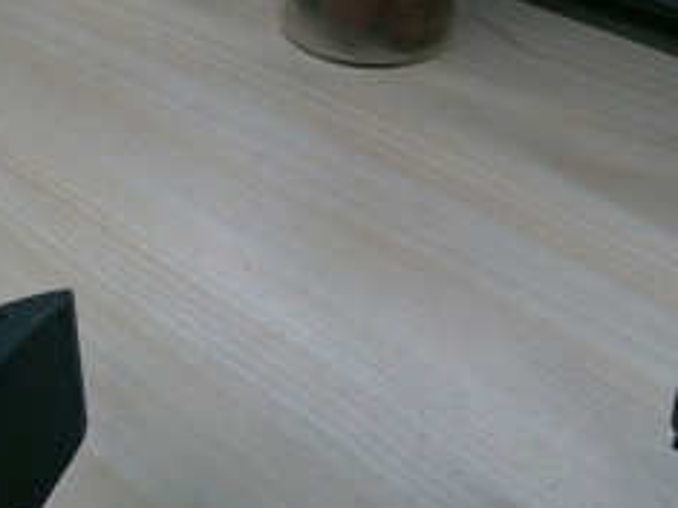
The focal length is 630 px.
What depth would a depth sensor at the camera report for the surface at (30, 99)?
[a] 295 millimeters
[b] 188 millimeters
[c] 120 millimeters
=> [b]
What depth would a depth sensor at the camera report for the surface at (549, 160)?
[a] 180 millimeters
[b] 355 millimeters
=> [a]
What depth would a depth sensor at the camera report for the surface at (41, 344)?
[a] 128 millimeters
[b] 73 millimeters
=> [b]
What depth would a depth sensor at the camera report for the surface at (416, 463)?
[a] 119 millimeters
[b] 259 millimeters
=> [a]
